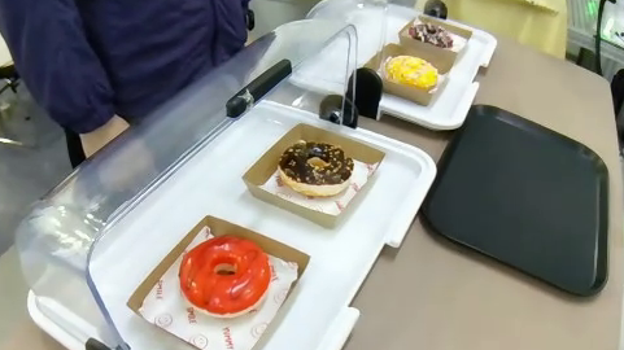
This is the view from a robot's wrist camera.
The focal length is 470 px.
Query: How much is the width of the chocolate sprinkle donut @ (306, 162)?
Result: 9.0 cm
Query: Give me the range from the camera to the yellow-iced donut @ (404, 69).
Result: 73.1 cm
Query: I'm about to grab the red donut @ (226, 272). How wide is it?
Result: 8.9 cm
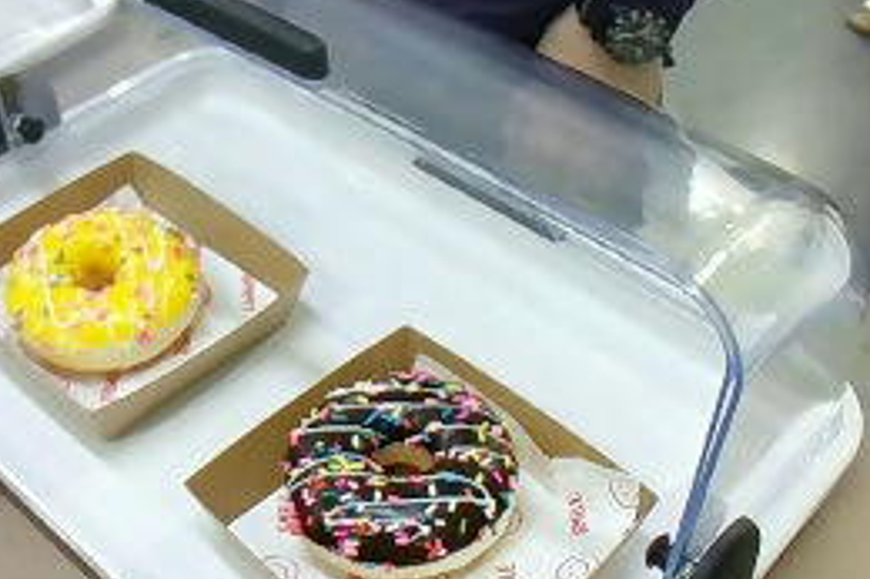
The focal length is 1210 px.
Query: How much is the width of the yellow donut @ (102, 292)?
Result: 9.2 cm
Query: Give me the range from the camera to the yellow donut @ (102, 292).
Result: 56.0 cm
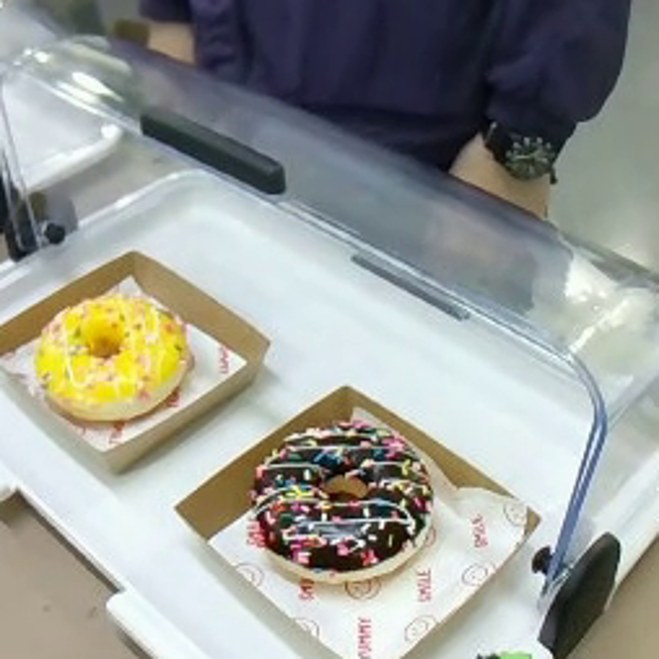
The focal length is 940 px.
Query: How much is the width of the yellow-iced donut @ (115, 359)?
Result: 9.4 cm
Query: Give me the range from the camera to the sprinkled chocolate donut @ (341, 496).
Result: 46.9 cm
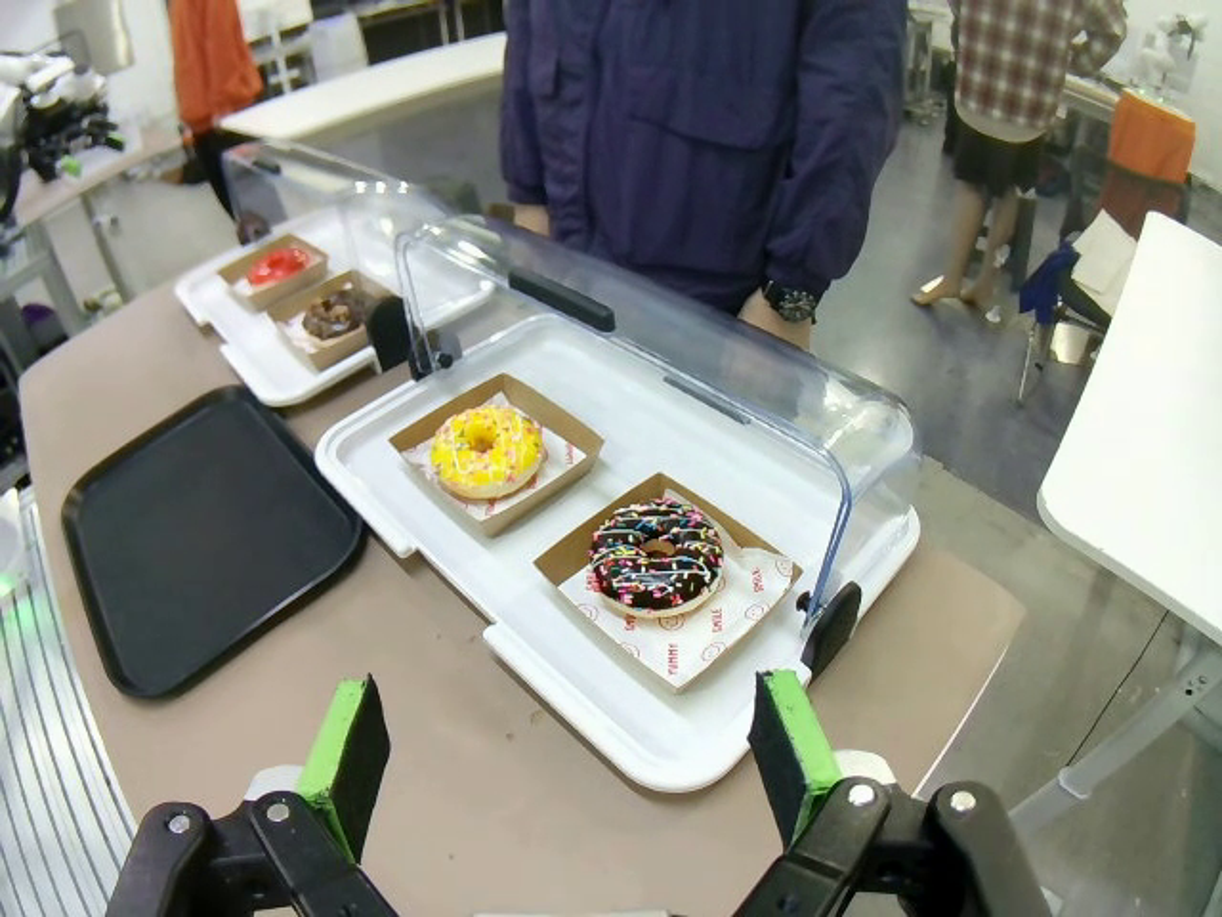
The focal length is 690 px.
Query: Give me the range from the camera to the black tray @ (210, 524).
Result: 56.1 cm
